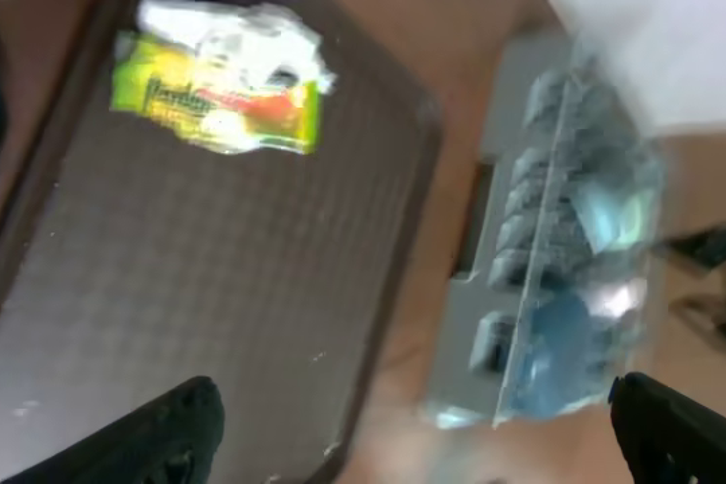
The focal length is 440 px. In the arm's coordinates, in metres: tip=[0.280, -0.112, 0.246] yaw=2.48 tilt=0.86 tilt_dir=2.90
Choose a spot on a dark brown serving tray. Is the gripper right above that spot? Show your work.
Dark brown serving tray: pixel (187, 261)
Spot straight below the gripper: (113, 254)
Error right in the picture ≈ 0.044 m
Error up in the picture ≈ -0.009 m
Picture right, in the arm's axes = (cos(yaw), sin(yaw)) = (cos(2.48), sin(2.48)) = (-0.789, 0.614)
Picture up, in the arm's axes = (-sin(yaw), cos(yaw)) = (-0.614, -0.789)
Move = error right × picture right + error up × picture up = 0.044 × (-0.789, 0.614) + (-0.009) × (-0.614, -0.789) = (-0.029, 0.034) m
New position = tip + move = (0.280, -0.112) + (-0.029, 0.034) = (0.251, -0.078) m
Distance to move = √((-0.029)² + 0.034²) = 0.045 m
Lined up (within 0.02 m)? 0.045 ≥ 0.02, so no
